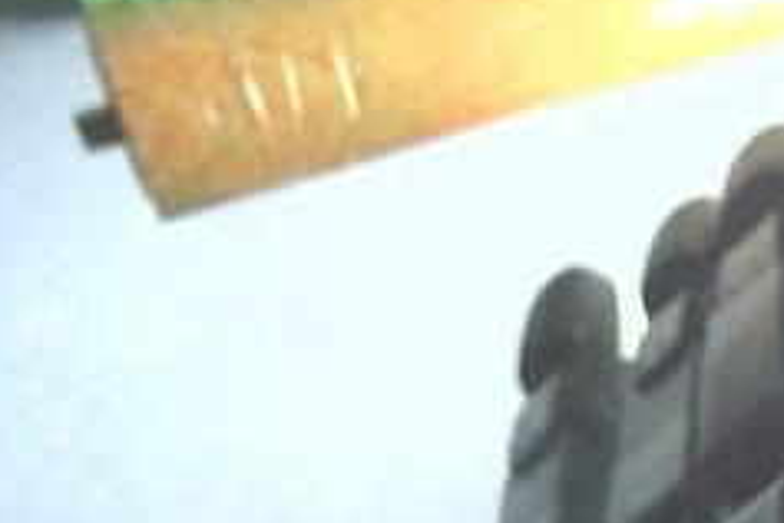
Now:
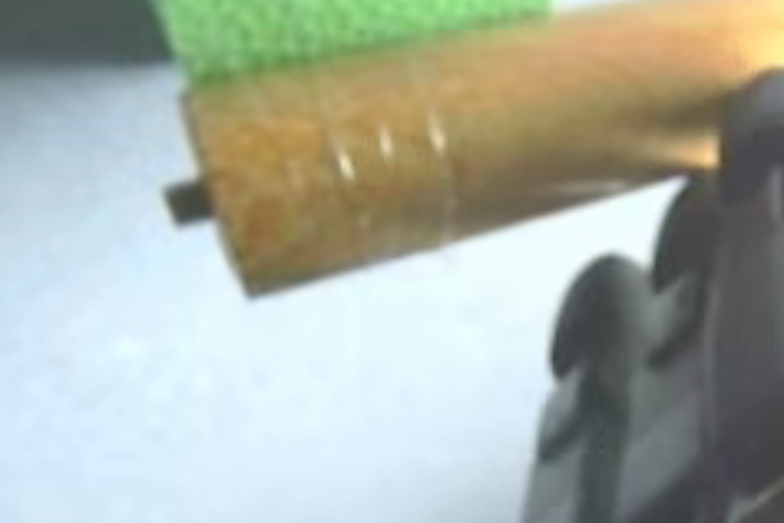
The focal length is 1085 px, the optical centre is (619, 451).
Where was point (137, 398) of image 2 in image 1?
[68, 364]
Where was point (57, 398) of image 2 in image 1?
out of view
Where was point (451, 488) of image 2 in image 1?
[390, 451]
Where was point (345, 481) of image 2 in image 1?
[284, 446]
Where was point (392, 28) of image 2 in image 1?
out of view
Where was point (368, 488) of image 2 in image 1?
[307, 453]
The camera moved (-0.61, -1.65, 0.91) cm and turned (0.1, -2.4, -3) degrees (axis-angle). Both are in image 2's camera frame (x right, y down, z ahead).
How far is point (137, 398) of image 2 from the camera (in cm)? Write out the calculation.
In image 1: (68, 364)
Lens distortion: small
With the camera's turn undone = (68, 364) rotated by (-0.1, 2.4, 3) degrees = (129, 341)
Disparity in y = 341 - 398 = -57 px
Pixels from centre = 341 - 451 = -110 px
Depth = (focal length * move down - pixels from centre * move ahead) / disparity = (1085 * (-1.65) - (-110) * 0.91) / (-57) = (-1790.25 - (-100.1)) / (-57) = -1690.15 / (-57) = 29.7 cm
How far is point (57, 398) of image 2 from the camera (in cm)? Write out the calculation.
In image 1: out of view, so can't triangulate
Estimated depth ~ 27.9 cm
